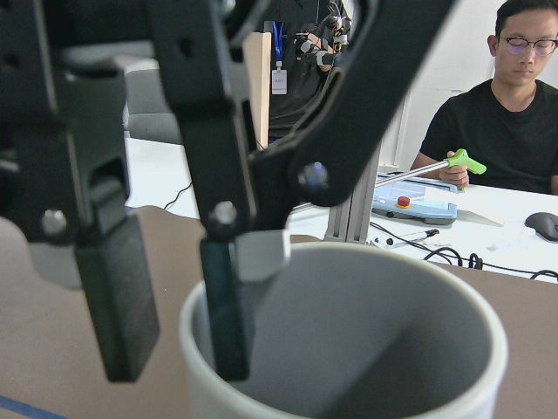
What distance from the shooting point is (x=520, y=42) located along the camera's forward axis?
117.4 cm

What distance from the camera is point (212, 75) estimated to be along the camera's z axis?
0.265ft

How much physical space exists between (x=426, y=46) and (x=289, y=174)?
1.52 inches

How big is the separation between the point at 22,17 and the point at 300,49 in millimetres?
1522

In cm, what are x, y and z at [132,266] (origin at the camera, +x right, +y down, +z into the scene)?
(-4.0, 1.6, 11.0)

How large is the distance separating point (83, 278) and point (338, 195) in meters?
0.065

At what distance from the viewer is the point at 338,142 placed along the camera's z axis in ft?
0.286

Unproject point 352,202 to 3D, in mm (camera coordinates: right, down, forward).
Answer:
(107, -9, 595)

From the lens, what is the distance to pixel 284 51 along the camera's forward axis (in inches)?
59.45

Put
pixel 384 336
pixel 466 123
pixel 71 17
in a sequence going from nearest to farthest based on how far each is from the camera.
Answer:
pixel 71 17, pixel 384 336, pixel 466 123

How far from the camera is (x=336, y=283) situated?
0.148m

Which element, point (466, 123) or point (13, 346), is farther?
point (466, 123)

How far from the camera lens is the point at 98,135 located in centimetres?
9.8

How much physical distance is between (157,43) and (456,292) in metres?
0.111

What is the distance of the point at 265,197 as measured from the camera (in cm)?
9.7

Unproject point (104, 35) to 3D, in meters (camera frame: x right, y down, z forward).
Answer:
(-0.036, -0.035, 0.082)

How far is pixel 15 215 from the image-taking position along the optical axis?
0.307 feet

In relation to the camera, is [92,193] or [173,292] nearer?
[92,193]

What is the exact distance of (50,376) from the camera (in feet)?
1.302

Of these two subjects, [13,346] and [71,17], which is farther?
[13,346]

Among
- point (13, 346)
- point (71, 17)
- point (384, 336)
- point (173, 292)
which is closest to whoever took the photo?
point (71, 17)

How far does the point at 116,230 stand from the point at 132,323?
0.027 metres

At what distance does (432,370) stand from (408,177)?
1.009 meters
